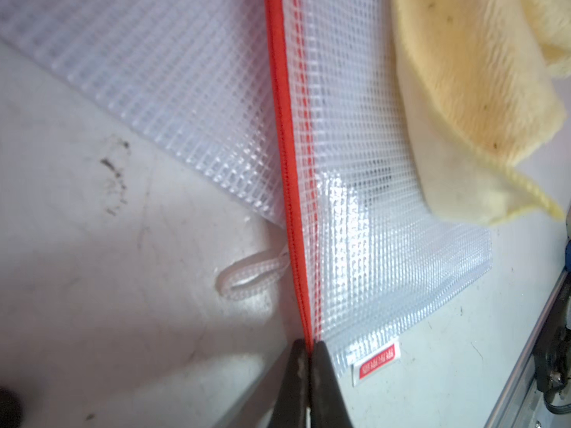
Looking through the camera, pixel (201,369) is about 8 centimeters away.
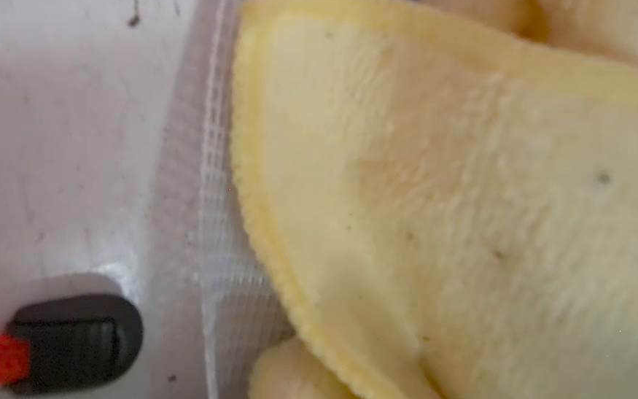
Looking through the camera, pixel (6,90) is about 6 centimeters away.
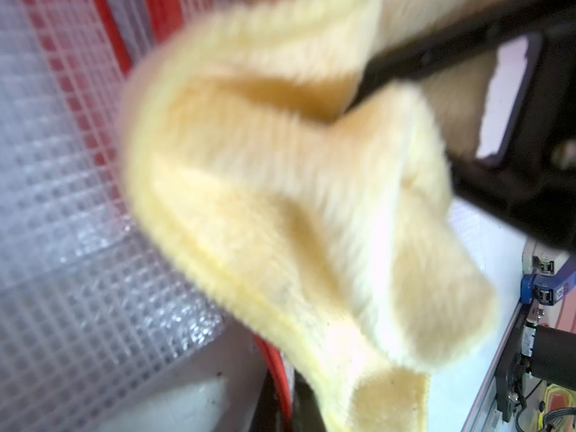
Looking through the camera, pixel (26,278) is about 5 centimeters away.
